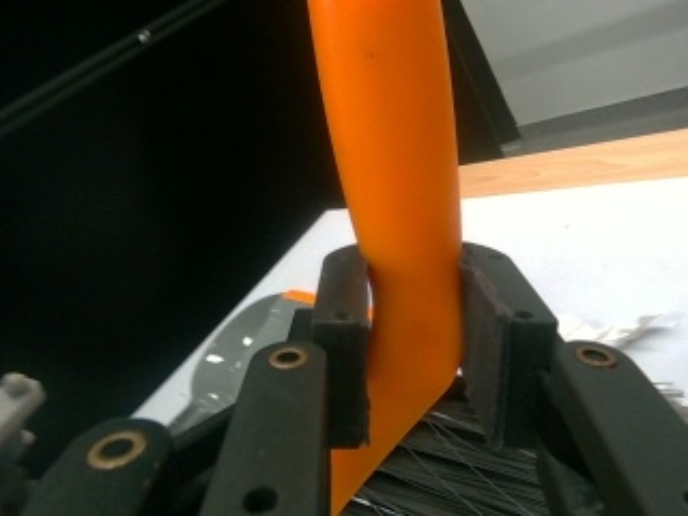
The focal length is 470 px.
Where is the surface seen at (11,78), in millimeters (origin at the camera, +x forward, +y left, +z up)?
(614, 421, 228)

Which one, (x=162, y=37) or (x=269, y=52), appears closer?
(x=162, y=37)

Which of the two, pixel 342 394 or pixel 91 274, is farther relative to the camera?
pixel 91 274

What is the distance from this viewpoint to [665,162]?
35.9 cm

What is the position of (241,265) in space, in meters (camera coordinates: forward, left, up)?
(0.779, 0.166, -0.012)

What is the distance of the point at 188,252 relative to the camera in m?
0.73

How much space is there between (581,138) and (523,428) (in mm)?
1751

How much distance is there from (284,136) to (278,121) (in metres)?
0.03

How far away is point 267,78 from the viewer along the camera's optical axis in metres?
0.82

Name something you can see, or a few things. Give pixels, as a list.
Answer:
- orange handle [400,194]

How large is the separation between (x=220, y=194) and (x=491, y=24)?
1.35m

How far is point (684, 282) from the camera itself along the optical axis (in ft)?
0.82

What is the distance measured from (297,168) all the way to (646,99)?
1326mm

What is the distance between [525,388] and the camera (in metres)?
0.07

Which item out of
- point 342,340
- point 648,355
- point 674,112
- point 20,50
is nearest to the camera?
point 342,340

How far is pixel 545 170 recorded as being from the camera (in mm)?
447

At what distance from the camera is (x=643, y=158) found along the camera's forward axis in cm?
38.0

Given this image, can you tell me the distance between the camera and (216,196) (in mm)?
760
